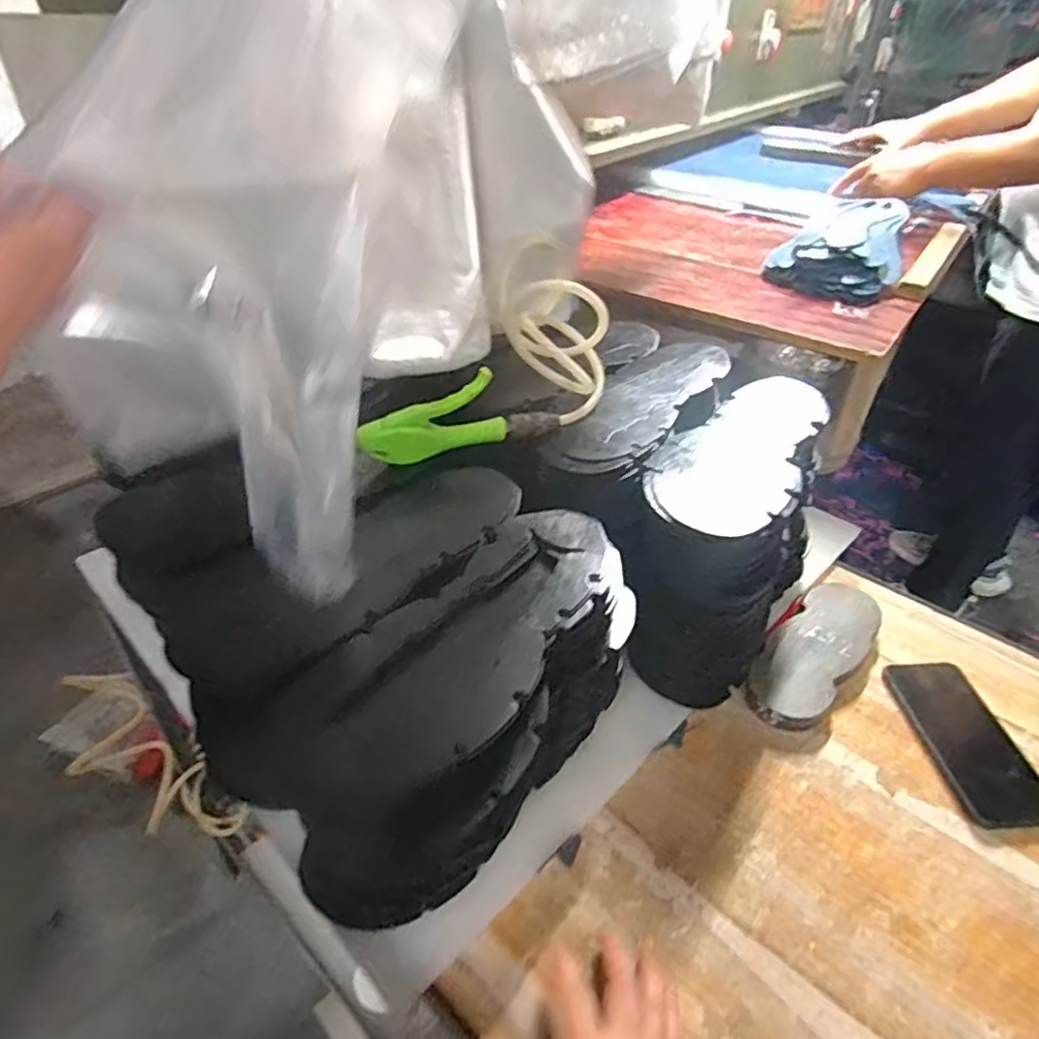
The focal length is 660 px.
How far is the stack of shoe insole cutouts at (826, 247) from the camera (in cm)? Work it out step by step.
Edges: (764, 261), (902, 260)
Physical size ~ 19.6 cm
Size in the image = sqrt((902 - 764)**2 + (261 - 260)**2) = 138 px
Distance from the camera = focal length * physical size / size in the image = 660 * 19.6 / 138 = 93.7 cm
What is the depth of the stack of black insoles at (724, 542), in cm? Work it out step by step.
Edges: (756, 379), (690, 708)
Physical size ~ 32.6 cm
Size in the image = sqrt((756 - 690)**2 + (708 - 379)**2) = 336 px
Distance from the camera = focal length * physical size / size in the image = 660 * 32.6 / 336 = 64.0 cm
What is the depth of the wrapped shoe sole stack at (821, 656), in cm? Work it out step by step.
Edges: (861, 591), (764, 722)
Physical size ~ 16.2 cm
Size in the image = sqrt((861 - 764)**2 + (722 - 591)**2) = 163 px
Distance from the camera = focal length * physical size / size in the image = 660 * 16.2 / 163 = 65.6 cm
